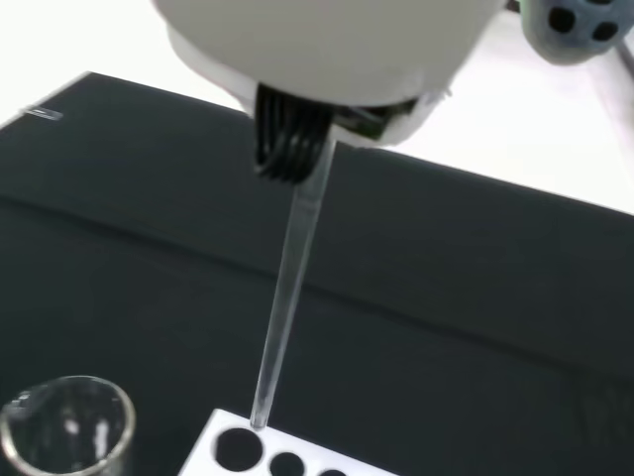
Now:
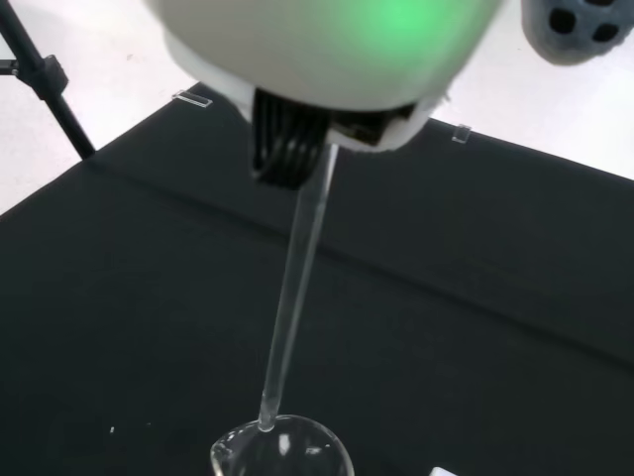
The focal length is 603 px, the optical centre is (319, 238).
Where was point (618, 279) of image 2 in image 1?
[437, 255]
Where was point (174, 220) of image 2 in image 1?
[16, 226]
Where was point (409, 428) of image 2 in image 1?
[229, 394]
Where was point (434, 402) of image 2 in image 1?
[256, 369]
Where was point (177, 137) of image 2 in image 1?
[27, 149]
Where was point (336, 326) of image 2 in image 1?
[170, 312]
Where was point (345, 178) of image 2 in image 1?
[195, 181]
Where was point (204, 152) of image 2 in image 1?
[54, 162]
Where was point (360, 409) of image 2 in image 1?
[184, 381]
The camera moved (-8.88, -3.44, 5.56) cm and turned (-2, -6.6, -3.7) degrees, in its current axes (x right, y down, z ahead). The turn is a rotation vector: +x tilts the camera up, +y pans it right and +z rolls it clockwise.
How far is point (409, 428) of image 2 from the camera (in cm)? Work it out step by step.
Same point in image 1: (229, 394)
Lens distortion: small
Corrected for the turn = (229, 394) rotated by (2, 6.6, 3.7) degrees = (291, 366)
Disparity in x = 291 - 409 = -118 px
Pixels from centre = 291 - 319 = -28 px
Depth = (focal length * move right - pixels from centre * move ahead) / disparity = (603 * (-8.88) - (-28) * 5.56) / (-118) = (-5354.64 - (-155.68)) / (-118) = -5198.96 / (-118) = 44.1 cm
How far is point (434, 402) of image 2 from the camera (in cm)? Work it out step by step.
Same point in image 1: (256, 369)
Lens distortion: small
Corrected for the turn = (256, 369) rotated by (2, 6.6, 3.7) degrees = (318, 344)
Disparity in x = 318 - 434 = -116 px
Pixels from centre = 318 - 319 = -1 px
Depth = (focal length * move right - pixels from centre * move ahead) / disparity = (603 * (-8.88) - (-1) * 5.56) / (-116) = (-5354.64 - (-5.56)) / (-116) = -5349.08 / (-116) = 46.1 cm
